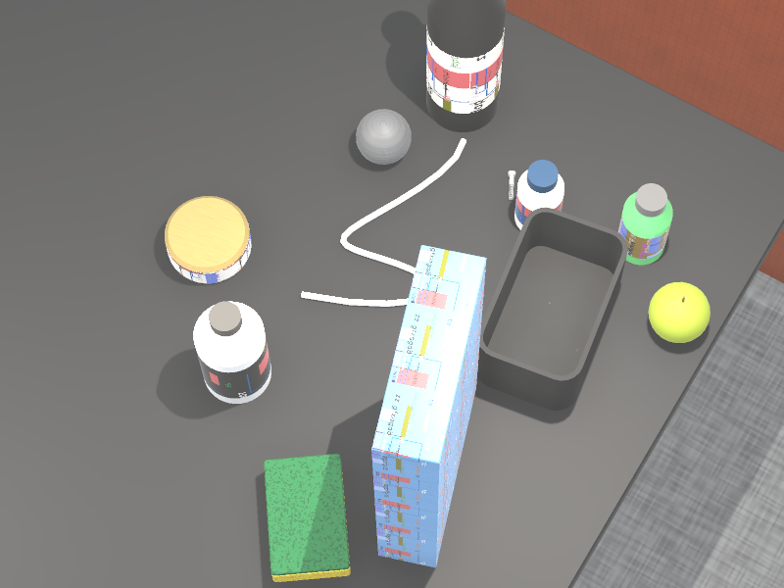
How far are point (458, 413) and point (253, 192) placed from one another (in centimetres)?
43.0

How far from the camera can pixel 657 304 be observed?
1879 mm

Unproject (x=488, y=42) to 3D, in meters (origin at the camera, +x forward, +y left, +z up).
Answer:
(1.859, -0.093, 0.242)

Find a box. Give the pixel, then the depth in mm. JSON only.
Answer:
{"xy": [427, 405], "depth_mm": 1564}

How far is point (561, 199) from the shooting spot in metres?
1.906

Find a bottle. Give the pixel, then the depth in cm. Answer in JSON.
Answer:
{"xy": [232, 352], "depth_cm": 179.5}

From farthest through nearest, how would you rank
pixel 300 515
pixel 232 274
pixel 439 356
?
1. pixel 232 274
2. pixel 300 515
3. pixel 439 356

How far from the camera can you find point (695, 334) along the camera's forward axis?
1.879 metres

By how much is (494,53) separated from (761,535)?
0.915 m

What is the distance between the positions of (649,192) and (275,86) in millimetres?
426

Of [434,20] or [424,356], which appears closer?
[424,356]

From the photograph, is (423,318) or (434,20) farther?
(434,20)

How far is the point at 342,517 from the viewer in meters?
1.813

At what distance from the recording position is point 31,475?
1.864 m

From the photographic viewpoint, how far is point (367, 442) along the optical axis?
1.874 m

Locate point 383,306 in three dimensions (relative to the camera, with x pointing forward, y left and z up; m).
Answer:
(1.928, 0.008, -0.012)

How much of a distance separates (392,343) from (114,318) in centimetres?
27.9

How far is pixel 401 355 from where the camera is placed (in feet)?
5.189

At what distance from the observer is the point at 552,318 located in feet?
6.303
